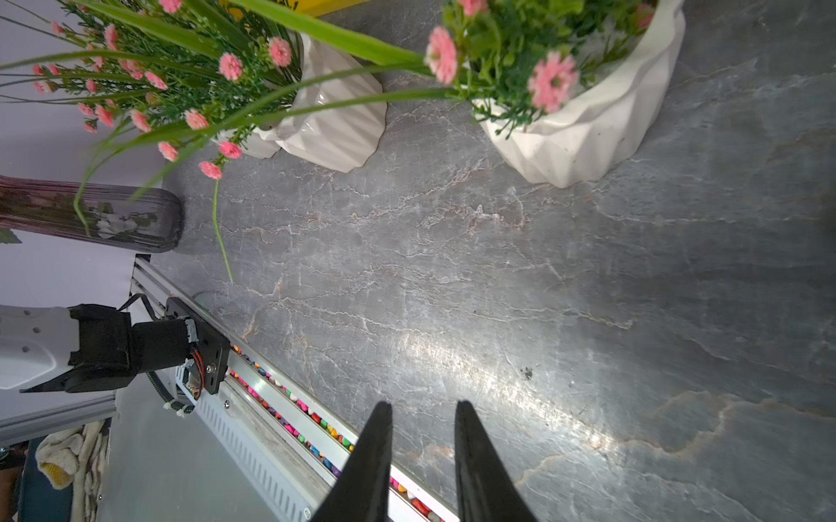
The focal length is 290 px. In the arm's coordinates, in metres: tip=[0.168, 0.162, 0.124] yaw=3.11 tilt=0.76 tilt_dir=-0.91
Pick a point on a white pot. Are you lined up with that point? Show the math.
White pot: at (567, 149)
Going straight down, the gripper lands at: (514, 351)
Error right in the picture ≈ 0.042 m
Error up in the picture ≈ 0.098 m
Picture right, in the arm's axes = (cos(yaw), sin(yaw)) = (cos(3.11), sin(3.11)) = (-1.000, 0.032)
Picture up, in the arm's axes = (-sin(yaw), cos(yaw)) = (-0.032, -1.000)
Move = error right * picture right + error up * picture up = 0.042 * (-1.000, 0.032) + 0.098 * (-0.032, -1.000) = (-0.045, -0.097) m
Target = tip + move = (0.168, 0.162) + (-0.045, -0.097) = (0.123, 0.065) m
Length of the move = sqrt((-0.045)^2 + (-0.097)^2) = 0.107 m
Lined up (within 0.02 m)? 0.107 >= 0.02, so no
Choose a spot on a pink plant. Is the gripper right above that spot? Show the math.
Pink plant: at (442, 60)
Going straight down, the gripper lands at: (514, 351)
Error right in the picture ≈ 0.023 m (measured parallel to the ground, though from here the point appears left of the landing spot)
Error up in the picture ≈ 0.090 m
Picture right, in the arm's axes = (cos(yaw), sin(yaw)) = (cos(3.11), sin(3.11)) = (-1.000, 0.032)
Picture up, in the arm's axes = (-sin(yaw), cos(yaw)) = (-0.032, -1.000)
Move = error right * picture right + error up * picture up = 0.023 * (-1.000, 0.032) + 0.090 * (-0.032, -1.000) = (-0.026, -0.089) m
Target = tip + move = (0.168, 0.162) + (-0.026, -0.089) = (0.142, 0.073) m
Length of the move = sqrt((-0.026)^2 + (-0.089)^2) = 0.093 m
Lined up (within 0.02 m)? 0.093 >= 0.02, so no
